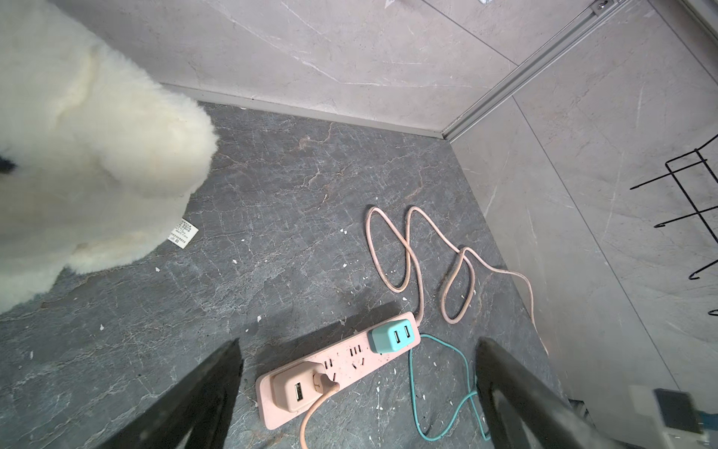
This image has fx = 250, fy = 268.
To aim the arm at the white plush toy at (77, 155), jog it 13.1 cm left and 5.8 cm up.
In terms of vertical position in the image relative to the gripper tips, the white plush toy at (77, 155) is further up.
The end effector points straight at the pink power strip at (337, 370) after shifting 2.3 cm left and 19.1 cm down.
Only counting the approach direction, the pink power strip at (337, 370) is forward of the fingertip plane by 11.9 cm.
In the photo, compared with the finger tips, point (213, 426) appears lower.
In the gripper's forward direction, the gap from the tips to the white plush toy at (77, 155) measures 5.3 cm.
